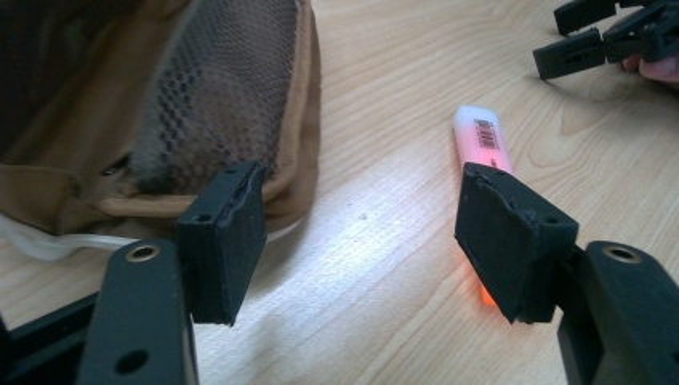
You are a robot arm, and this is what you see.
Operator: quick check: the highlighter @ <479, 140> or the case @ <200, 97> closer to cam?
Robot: the case
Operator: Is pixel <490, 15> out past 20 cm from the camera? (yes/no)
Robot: yes
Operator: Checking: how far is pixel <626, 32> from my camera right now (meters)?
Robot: ~0.211 m
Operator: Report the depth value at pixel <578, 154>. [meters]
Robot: ~0.212 m
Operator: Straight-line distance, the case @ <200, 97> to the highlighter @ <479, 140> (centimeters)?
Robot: ~14.0 cm
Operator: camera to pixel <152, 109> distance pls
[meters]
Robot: ~0.123 m
